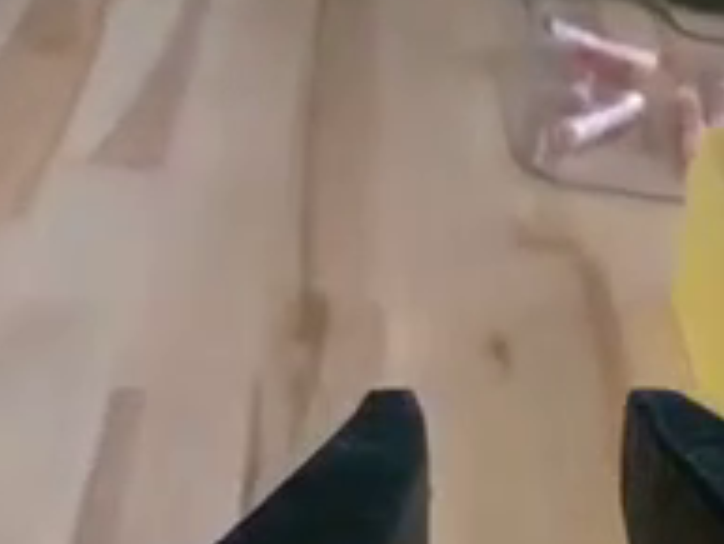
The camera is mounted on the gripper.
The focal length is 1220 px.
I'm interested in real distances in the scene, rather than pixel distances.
The estimated distance from the spot at 425,69 to the spot at 54,46 is 7.1 inches.
A straight line from the spot at 437,73 to the spot at 196,482 would be 12.7 inches long.
Between the spot at 88,410 and the spot at 54,46, the one that lies farther from the camera is the spot at 54,46.
Seen from the camera, the spot at 437,73 lies at a depth of 24.4 inches.
